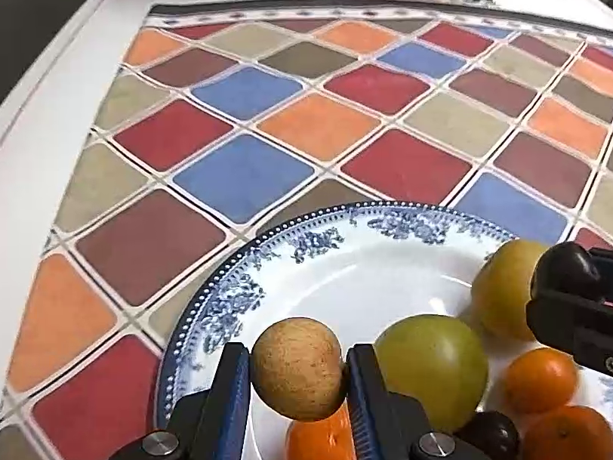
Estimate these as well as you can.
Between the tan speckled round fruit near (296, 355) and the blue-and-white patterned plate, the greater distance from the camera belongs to the blue-and-white patterned plate.
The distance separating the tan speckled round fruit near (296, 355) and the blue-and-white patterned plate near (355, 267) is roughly 0.13 meters.
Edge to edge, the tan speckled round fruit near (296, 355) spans 0.02 meters.
